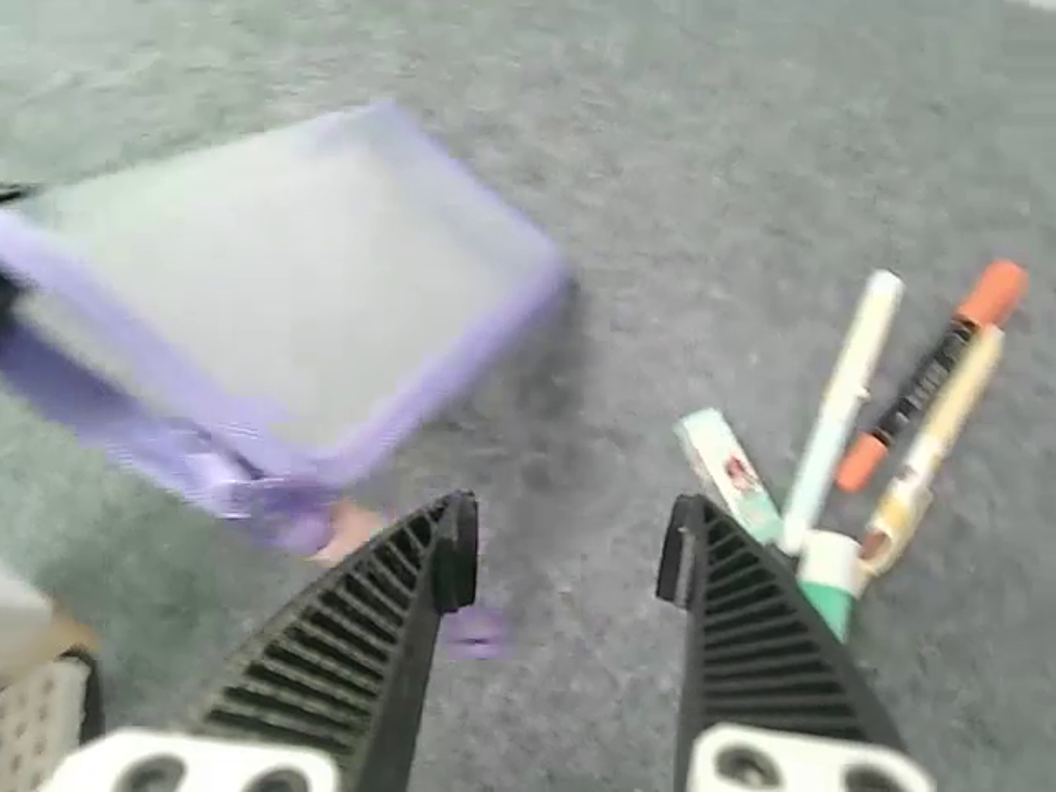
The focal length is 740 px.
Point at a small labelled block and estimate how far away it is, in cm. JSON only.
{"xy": [721, 464], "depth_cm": 31.7}
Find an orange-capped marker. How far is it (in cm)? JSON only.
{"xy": [934, 373], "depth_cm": 34.2}
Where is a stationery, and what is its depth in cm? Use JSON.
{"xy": [858, 446], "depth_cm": 32.8}
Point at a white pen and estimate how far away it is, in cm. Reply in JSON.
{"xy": [842, 405], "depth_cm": 33.1}
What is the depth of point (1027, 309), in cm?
35.6
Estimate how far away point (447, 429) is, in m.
0.33
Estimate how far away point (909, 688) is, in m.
0.29
